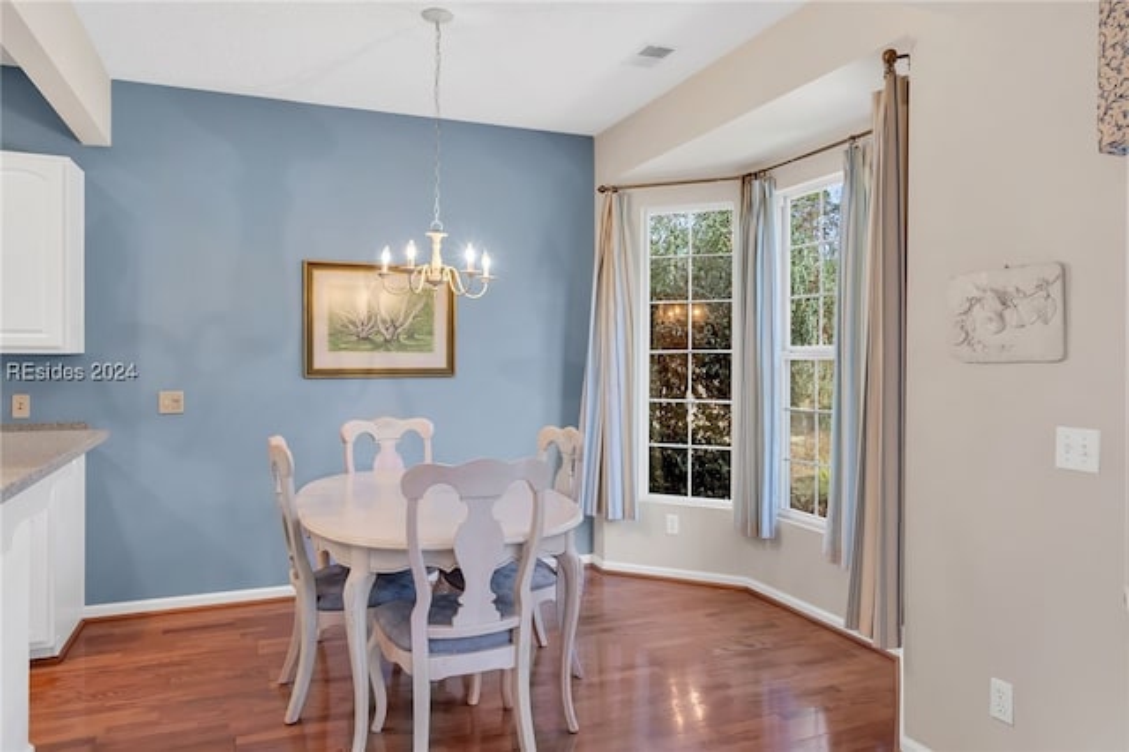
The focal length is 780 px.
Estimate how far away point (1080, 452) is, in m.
2.070
